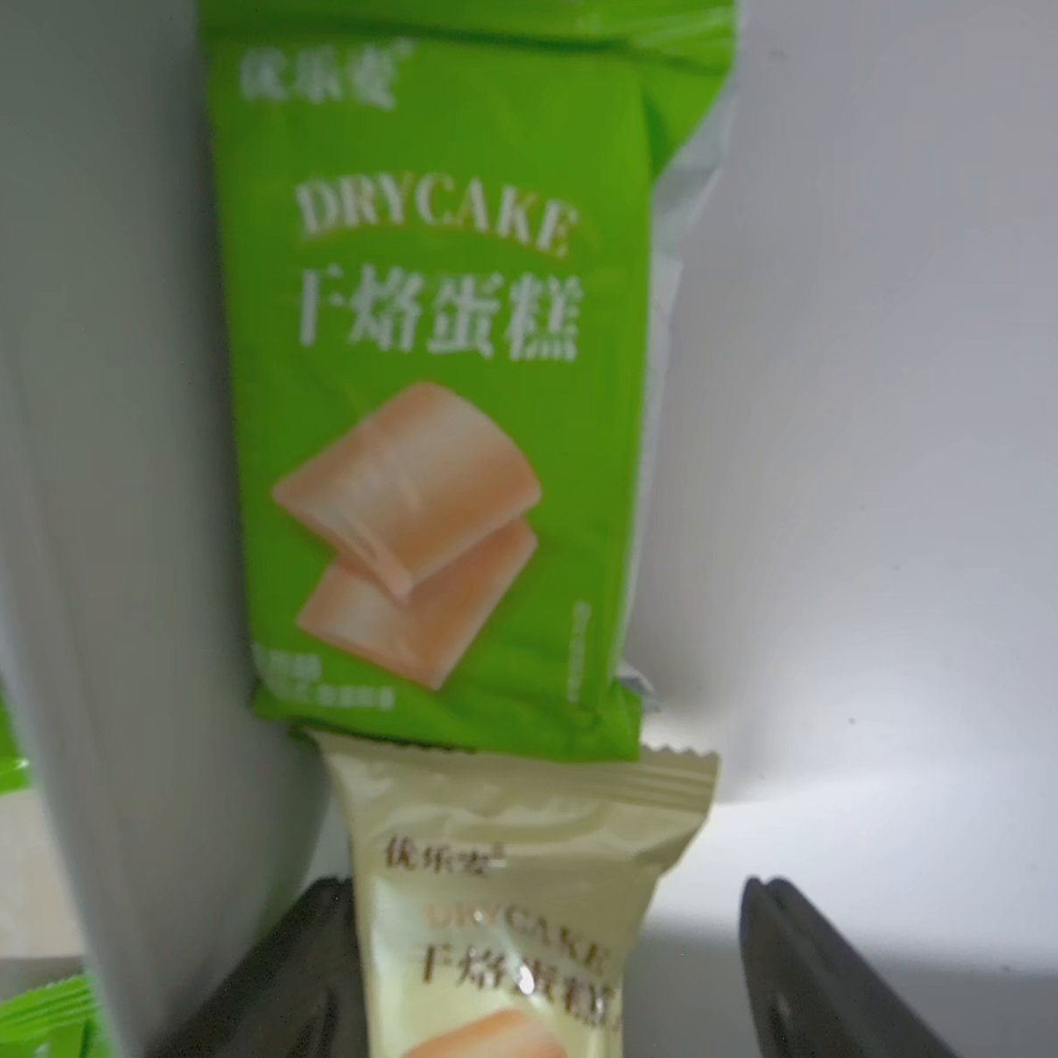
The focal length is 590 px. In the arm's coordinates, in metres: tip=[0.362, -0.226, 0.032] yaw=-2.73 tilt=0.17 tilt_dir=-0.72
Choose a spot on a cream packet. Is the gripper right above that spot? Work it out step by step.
Cream packet: pixel (510, 923)
Going straight down, the gripper lands at: (526, 884)
Error right in the image ≈ -0.001 m
Error up in the image ≈ 0.013 m, ignoring height (the point only appears below the landing spot because of the viewpoint)
Image right, in the arm's axes = (cos(yaw), sin(yaw)) = (cos(-2.73), sin(-2.73)) = (-0.916, -0.400)
Image up, in the arm's axes = (-sin(yaw), cos(yaw)) = (0.400, -0.916)
Move = error right · image right + error up · image up = -0.001 · (-0.916, -0.400) + 0.013 · (0.400, -0.916) = (0.006, -0.012) m
Goal = tip + move = (0.362, -0.226) + (0.006, -0.012) = (0.368, -0.238) m
Length of the move = √(0.006² + (-0.012)²) = 0.013 m
Lined up (within 0.02 m)? 0.013 < 0.02, so yes
